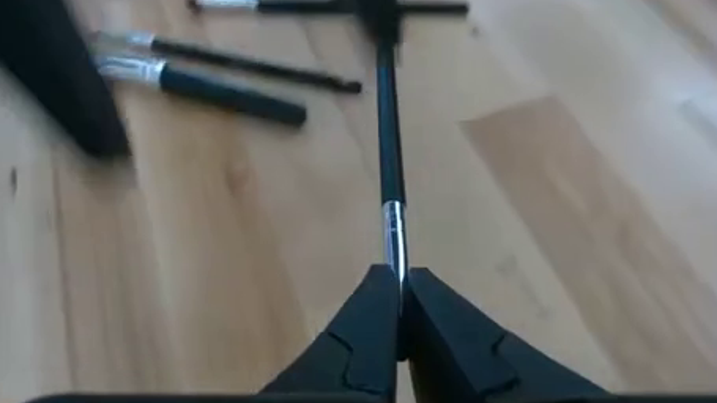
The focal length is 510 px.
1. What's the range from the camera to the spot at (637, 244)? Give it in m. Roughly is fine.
0.18 meters
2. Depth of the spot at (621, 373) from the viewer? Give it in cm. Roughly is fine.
16 centimeters
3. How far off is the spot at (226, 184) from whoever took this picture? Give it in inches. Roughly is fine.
8 inches
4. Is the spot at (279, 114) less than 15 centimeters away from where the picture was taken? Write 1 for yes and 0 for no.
0
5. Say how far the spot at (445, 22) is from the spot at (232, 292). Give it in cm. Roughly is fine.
16 centimeters
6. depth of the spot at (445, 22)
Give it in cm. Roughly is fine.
25 centimeters
